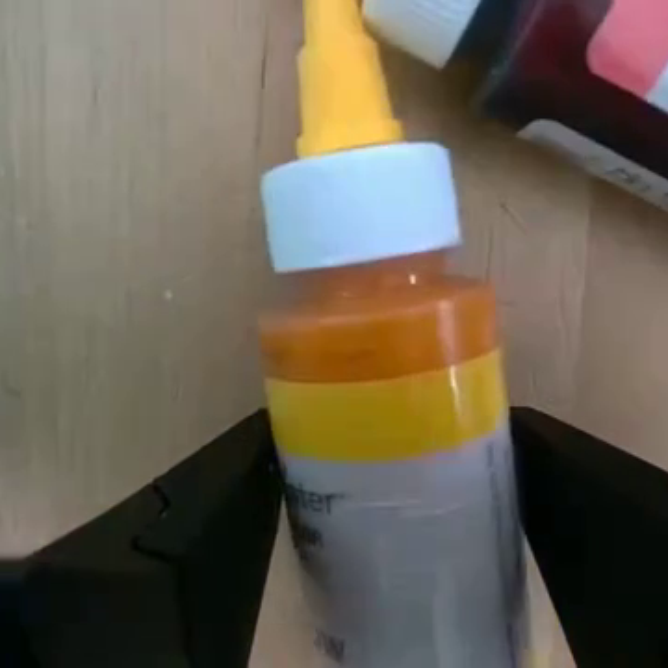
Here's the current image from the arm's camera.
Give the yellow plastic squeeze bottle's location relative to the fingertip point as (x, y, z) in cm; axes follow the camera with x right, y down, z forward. -0.6, -1.7, -3.4
